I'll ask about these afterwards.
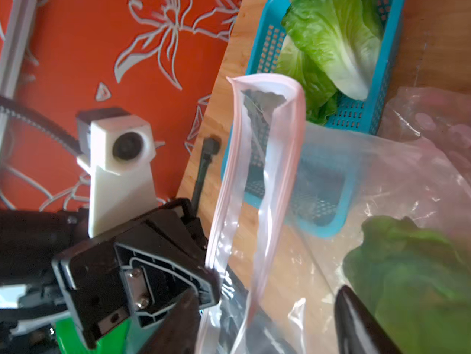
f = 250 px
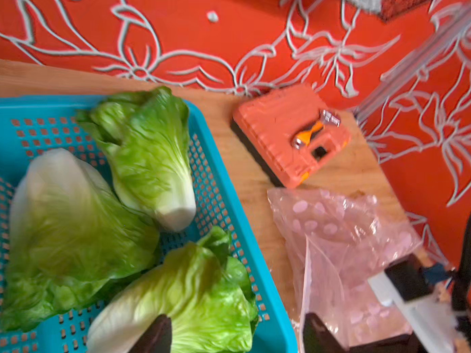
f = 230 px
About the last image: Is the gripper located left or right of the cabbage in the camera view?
Right
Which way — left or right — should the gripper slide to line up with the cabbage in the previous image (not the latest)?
Right
